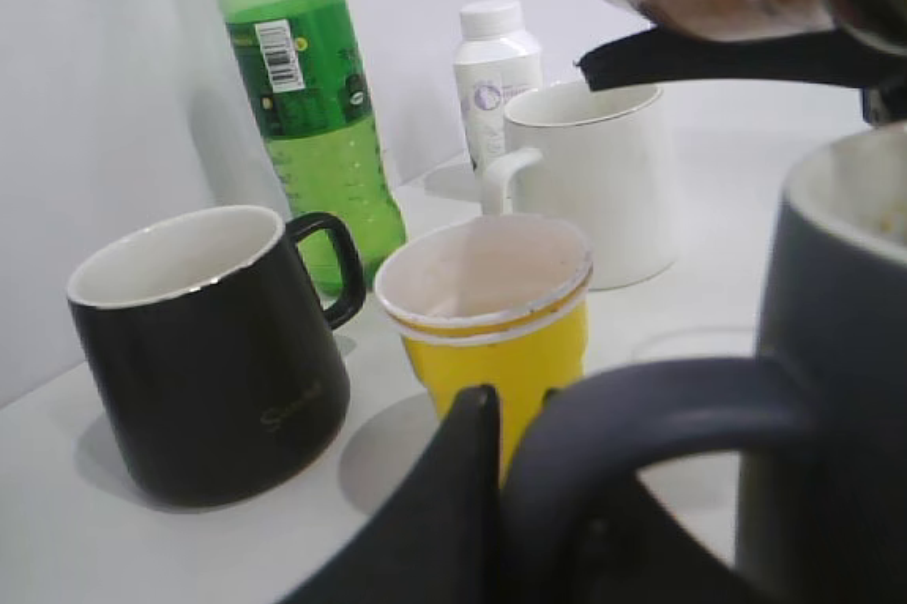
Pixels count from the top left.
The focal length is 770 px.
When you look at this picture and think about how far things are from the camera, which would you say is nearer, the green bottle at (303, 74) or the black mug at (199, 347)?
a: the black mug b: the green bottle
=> a: the black mug
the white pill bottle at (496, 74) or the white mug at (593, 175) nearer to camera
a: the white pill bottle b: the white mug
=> b: the white mug
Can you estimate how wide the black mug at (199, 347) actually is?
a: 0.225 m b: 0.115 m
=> b: 0.115 m
